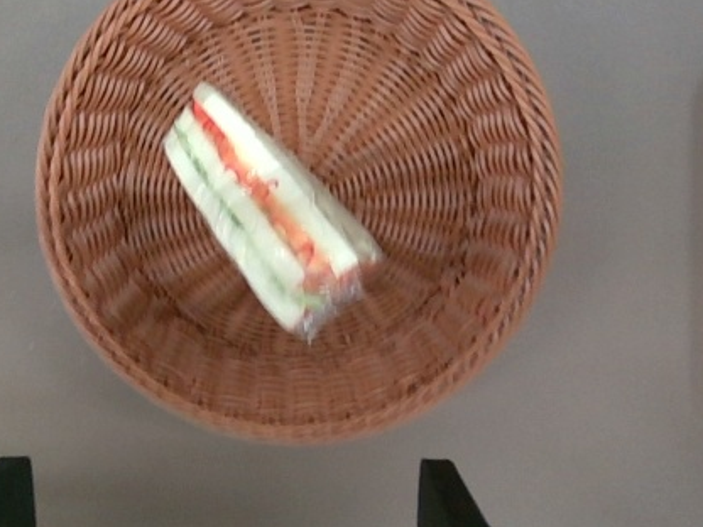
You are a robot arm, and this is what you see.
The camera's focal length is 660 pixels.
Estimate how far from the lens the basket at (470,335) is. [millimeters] 402
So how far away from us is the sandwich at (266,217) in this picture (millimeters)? 317
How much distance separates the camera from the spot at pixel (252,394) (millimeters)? 413
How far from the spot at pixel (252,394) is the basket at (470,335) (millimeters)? 140
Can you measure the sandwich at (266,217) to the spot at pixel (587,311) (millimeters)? 250
